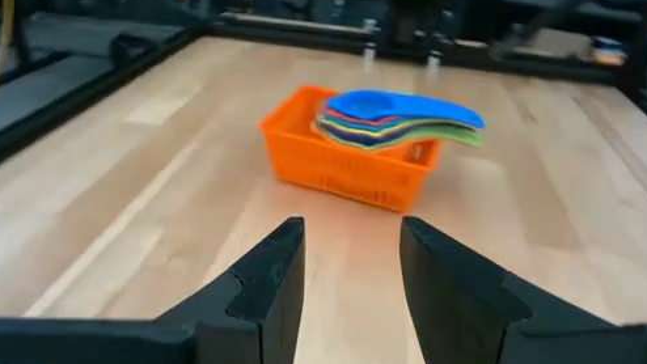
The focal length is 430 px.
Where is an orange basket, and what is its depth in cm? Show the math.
Position in the image: (376, 178)
Edge pixels: (263, 123), (432, 169)
Apparent size = √((432 - 263)² + (169 - 123)²) = 175 px
Actual size ≈ 15.4 cm
Distance from the camera = focal length · actual size / apparent size = 430 · 15.4 / 175 = 37.8 cm
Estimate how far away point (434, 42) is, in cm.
71.9
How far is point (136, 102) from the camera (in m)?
0.52
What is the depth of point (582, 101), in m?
0.63
